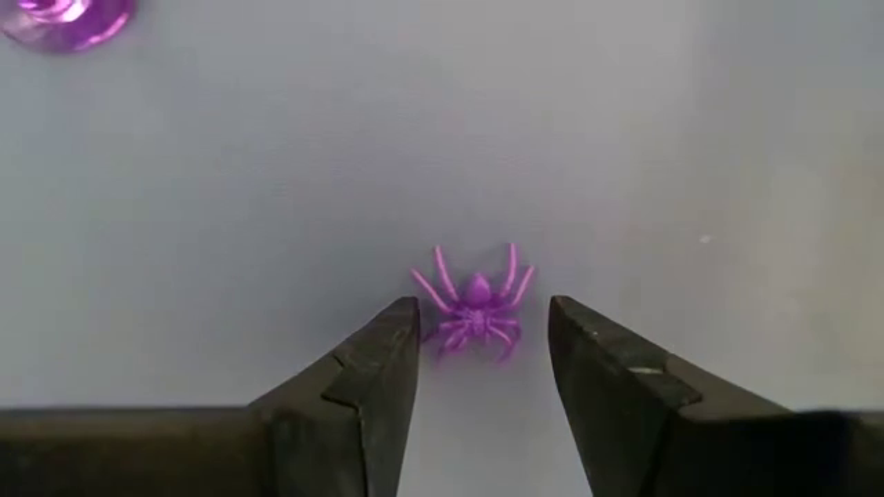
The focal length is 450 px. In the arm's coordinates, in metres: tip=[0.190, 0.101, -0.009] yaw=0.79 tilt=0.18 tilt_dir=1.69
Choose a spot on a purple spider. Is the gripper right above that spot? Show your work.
Purple spider: pixel (474, 304)
Spot straight below the gripper: (482, 323)
Offset right in the image ≈ -0.002 m
Offset up in the image ≈ 0.005 m
Image right, in the arm's axes = (cos(yaw), sin(yaw)) = (cos(0.79), sin(0.79)) = (0.704, 0.710)
Image up, in the arm's axes = (-sin(yaw), cos(yaw)) = (-0.710, 0.704)
Move = offset right × image right + offset up × image up = -0.002 × (0.704, 0.710) + 0.005 × (-0.710, 0.704) = (-0.005, 0.002) m
Target = tip + move = (0.190, 0.101) + (-0.005, 0.002) = (0.185, 0.103) m
Length of the move = √((-0.005)² + 0.002²) = 0.005 m
Lined up (within 0.02 m)? 0.005 < 0.02, so yes
